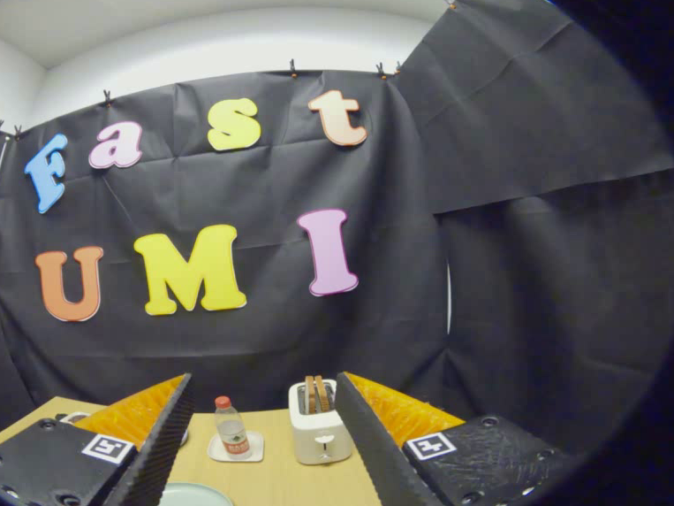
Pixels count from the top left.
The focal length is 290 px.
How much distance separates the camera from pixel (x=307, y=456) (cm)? 44 cm.
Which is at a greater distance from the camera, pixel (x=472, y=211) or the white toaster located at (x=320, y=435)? Pixel (x=472, y=211) is farther.
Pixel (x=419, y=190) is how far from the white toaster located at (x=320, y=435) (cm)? The distance is about 88 cm.
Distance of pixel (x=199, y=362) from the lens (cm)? Approximately 79 cm.
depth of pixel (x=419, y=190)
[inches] Looks like 37 in.
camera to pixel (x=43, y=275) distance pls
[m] Approximately 0.63 m.
